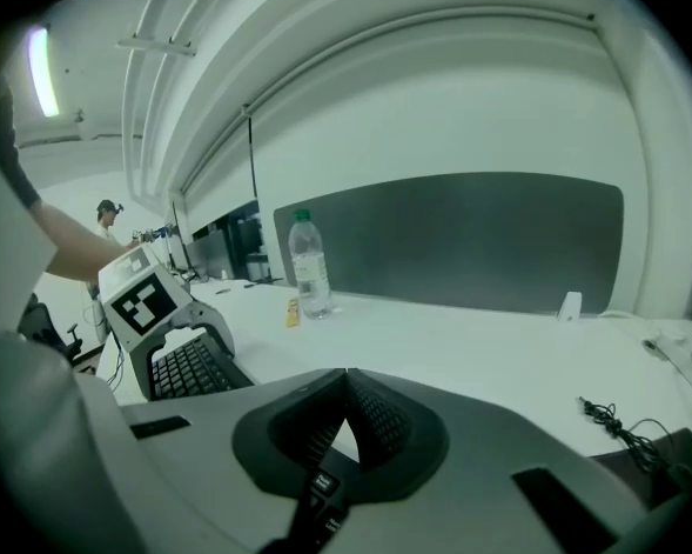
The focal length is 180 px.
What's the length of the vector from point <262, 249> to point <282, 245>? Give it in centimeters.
67.1
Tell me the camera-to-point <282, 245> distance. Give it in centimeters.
50.4
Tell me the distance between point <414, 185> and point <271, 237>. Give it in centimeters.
87.3
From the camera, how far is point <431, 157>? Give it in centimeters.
46.7
